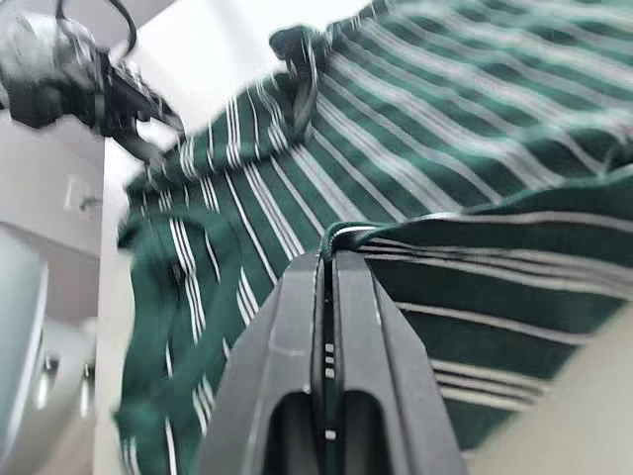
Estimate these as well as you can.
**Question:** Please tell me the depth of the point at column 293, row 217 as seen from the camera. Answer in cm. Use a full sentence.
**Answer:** Measured from the camera, the point at column 293, row 217 is 21 centimetres away.

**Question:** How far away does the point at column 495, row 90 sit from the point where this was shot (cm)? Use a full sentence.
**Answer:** The point at column 495, row 90 lies at roughly 19 centimetres from the camera.

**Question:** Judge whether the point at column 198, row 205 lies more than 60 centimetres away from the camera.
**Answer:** no

